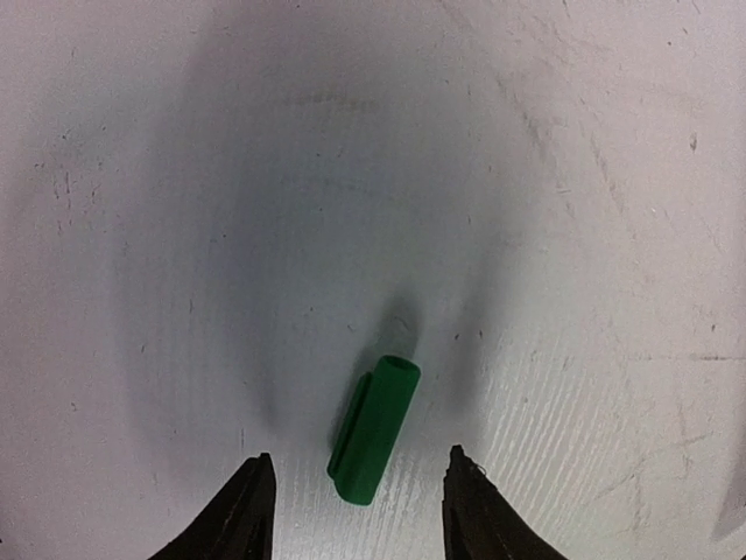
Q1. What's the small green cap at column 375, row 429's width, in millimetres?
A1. Somewhere near 15 millimetres.

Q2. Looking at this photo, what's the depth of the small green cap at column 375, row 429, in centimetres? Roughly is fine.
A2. Maybe 10 centimetres.

